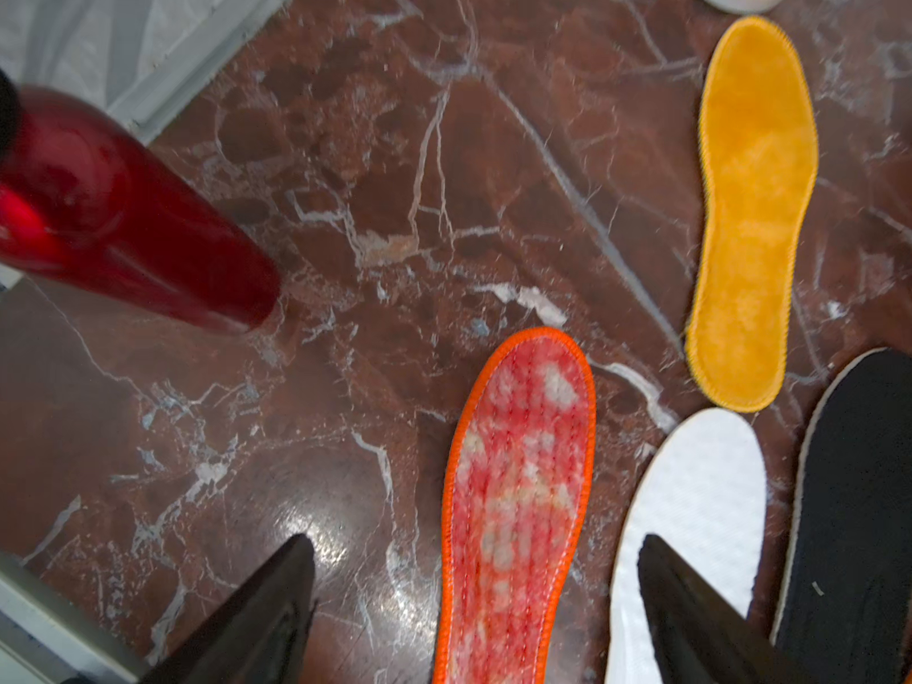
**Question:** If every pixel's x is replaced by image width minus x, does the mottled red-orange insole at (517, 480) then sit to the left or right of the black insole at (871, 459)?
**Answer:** right

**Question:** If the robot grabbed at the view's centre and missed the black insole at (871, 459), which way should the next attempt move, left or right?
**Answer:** right

